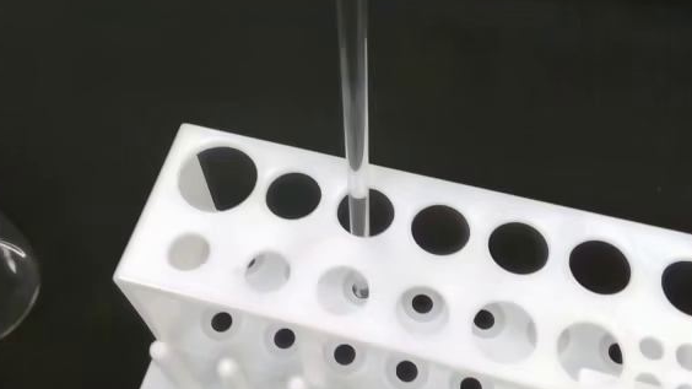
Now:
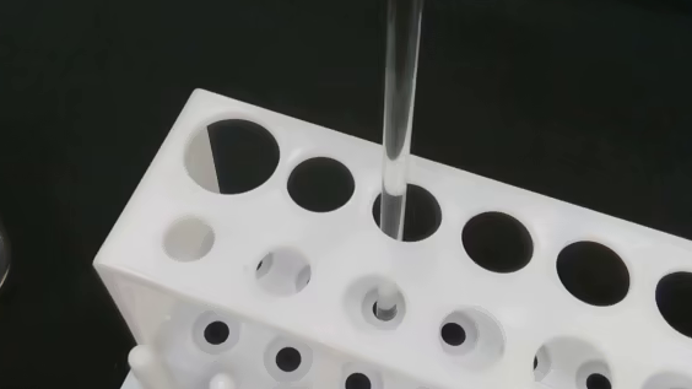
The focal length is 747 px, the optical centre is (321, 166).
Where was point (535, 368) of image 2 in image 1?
[489, 328]
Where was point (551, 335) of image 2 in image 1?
[485, 301]
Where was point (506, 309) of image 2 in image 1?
[449, 284]
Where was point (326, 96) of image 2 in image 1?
[299, 104]
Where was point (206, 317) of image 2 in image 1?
[212, 309]
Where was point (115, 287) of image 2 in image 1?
[133, 296]
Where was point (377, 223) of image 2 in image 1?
[342, 224]
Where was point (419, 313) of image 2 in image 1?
[380, 294]
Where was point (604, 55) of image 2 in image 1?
[541, 43]
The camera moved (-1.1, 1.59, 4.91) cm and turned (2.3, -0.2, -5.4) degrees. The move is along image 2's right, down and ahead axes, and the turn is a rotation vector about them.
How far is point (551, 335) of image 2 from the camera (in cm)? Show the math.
In image 1: (485, 301)
Lens distortion: small
With the camera's turn undone = (485, 301) rotated by (-2.3, 0.2, 5.4) degrees = (474, 347)
Parallax in x = 474 − 551 = -77 px
Pixels from centre = 474 − 321 = 153 px
Depth = (focal length × move right − pixels from centre × move ahead) / parallax = (747 × (-1.1) − 153 × 4.91) / (-77) = (-821.7 − 751.23) / (-77) = -1572.93 / (-77) = 20.4 cm
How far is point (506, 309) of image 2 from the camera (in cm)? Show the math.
In image 1: (449, 284)
Lens distortion: small
With the camera's turn undone = (449, 284) rotated by (-2.3, 0.2, 5.4) degrees = (439, 327)
Parallax in x = 439 − 506 = -67 px
Pixels from centre = 439 − 321 = 118 px
Depth = (focal length × move right − pixels from centre × move ahead) / parallax = (747 × (-1.1) − 118 × 4.91) / (-67) = (-821.7 − 579.38) / (-67) = -1401.08 / (-67) = 20.9 cm
